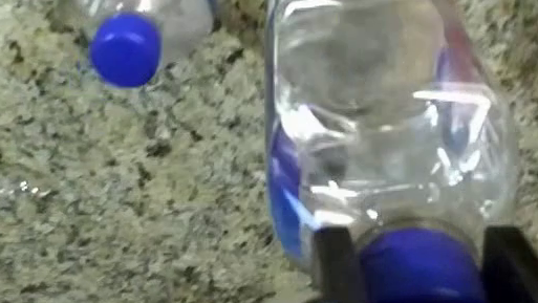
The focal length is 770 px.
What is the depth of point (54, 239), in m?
0.649
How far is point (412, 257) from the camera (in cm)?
16.2
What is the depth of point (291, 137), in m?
0.192
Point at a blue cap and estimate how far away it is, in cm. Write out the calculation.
Position in the image: (125, 46)
Edge pixels: (125, 13), (125, 87)
Span in pixels = 87 - 13 = 74 px
Real span ≈ 3.3 cm
Depth = focal length × real span / span in pixels = 770 × 3.3 / 74 = 34.3 cm
